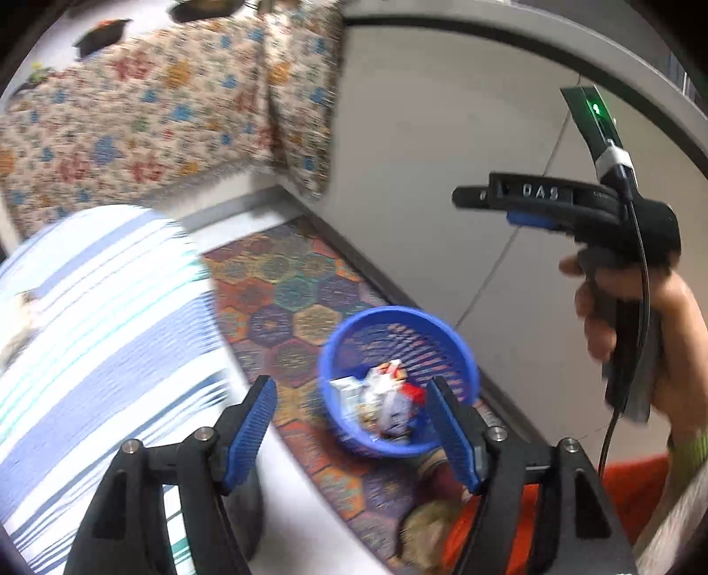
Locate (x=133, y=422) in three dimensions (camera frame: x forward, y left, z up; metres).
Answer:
(0.121, 0.141, -0.076)

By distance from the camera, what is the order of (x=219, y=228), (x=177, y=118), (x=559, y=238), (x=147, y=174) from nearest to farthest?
(x=559, y=238), (x=177, y=118), (x=147, y=174), (x=219, y=228)

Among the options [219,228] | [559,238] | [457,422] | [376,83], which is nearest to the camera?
[457,422]

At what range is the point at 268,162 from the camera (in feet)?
2.68

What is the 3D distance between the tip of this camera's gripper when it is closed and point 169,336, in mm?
139

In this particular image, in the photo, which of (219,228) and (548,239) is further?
(219,228)

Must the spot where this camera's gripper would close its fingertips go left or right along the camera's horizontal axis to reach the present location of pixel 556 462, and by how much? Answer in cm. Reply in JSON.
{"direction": "right", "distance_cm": 6.2}

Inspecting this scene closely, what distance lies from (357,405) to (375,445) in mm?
237

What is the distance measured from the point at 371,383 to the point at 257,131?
83.7 cm

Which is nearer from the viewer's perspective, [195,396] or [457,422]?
[457,422]

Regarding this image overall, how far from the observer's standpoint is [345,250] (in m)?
0.90

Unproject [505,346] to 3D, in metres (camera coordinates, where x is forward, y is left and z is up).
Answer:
(0.517, -0.338, -0.087)

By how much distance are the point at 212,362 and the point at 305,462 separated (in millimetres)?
476

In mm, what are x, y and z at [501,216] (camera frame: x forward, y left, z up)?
(410, -268, 160)

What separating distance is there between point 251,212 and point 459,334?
93.6cm

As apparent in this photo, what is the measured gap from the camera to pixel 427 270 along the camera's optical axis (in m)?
0.62

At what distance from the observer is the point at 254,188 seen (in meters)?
0.97

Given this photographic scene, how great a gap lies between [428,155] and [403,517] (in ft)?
2.54

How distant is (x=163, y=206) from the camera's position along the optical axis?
746mm

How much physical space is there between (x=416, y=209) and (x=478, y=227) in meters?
0.15

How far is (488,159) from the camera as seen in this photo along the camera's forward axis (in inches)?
14.74

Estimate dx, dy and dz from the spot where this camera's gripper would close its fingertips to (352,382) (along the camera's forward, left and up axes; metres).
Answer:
(0.430, -0.006, -0.128)

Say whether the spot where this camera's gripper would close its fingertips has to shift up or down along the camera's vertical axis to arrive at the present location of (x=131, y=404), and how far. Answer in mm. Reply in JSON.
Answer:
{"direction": "down", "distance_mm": 31}

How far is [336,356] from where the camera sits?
0.47m

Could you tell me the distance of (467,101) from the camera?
0.34m

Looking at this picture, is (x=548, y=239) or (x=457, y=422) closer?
(x=457, y=422)

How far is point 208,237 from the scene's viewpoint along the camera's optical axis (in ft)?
3.04
